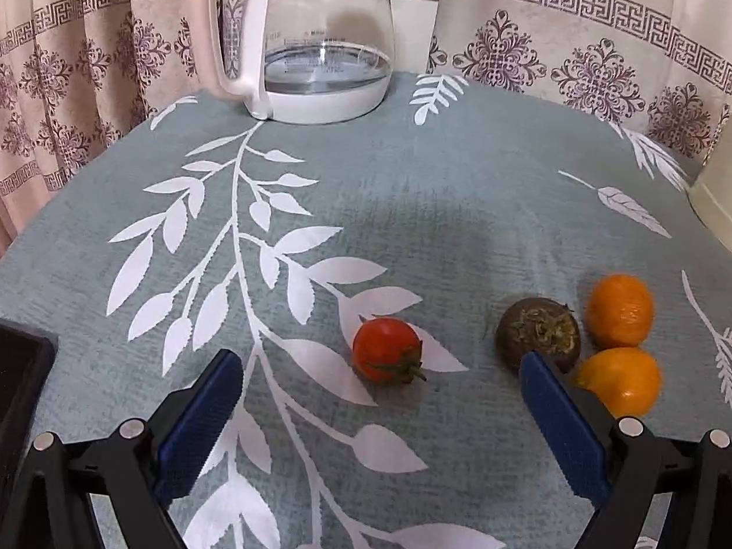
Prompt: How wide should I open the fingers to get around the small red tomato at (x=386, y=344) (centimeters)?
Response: about 2.7 centimeters

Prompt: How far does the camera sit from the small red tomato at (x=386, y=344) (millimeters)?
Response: about 133 millimeters

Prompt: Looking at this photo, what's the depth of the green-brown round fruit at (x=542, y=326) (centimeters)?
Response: about 14.3 centimeters

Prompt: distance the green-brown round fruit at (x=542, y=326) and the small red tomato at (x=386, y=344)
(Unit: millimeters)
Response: about 69 millimeters

